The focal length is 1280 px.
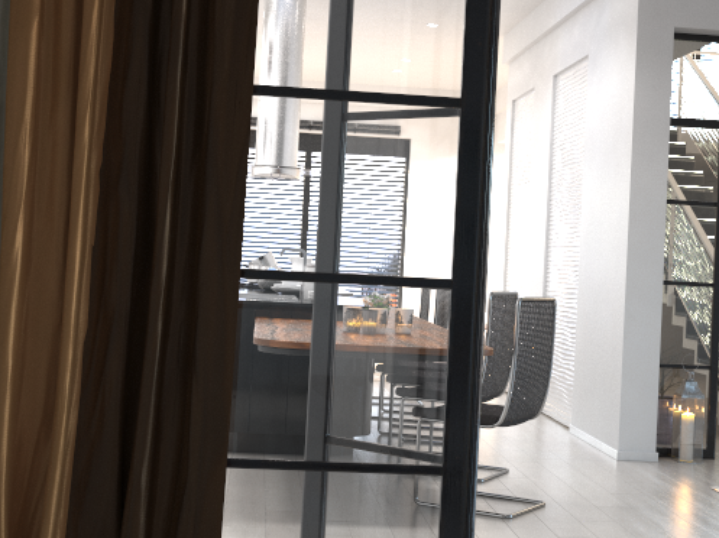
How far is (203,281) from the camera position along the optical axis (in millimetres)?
3178

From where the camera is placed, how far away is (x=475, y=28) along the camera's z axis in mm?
3605

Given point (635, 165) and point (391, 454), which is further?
point (635, 165)

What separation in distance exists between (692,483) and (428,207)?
13.6 feet

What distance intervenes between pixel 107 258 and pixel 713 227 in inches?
225

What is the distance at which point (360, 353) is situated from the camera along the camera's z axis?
11.8ft

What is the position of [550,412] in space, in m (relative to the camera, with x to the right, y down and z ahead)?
(1.47, 1.10, 9.91)

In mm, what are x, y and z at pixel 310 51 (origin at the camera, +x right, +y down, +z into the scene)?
(-138, -612, 3582)

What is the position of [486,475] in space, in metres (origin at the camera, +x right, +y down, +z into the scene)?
(0.70, 1.13, 7.12)

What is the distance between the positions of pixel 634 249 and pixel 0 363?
5415 millimetres

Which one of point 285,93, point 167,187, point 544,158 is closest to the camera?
point 167,187

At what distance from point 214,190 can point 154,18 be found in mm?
475

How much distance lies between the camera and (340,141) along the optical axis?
3.59 m

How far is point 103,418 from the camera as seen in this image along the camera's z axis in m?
3.22

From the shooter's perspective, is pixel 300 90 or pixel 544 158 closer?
pixel 300 90

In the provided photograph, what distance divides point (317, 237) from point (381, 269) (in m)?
0.20

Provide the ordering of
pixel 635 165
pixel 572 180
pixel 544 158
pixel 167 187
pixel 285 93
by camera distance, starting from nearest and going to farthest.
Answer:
1. pixel 167 187
2. pixel 285 93
3. pixel 635 165
4. pixel 572 180
5. pixel 544 158

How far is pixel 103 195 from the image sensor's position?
3249 mm

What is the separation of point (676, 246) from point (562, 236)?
1714mm

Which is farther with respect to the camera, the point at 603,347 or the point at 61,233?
the point at 603,347

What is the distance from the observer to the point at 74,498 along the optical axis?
10.6 ft

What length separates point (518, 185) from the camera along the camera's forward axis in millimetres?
11550

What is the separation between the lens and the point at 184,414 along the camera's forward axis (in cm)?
320
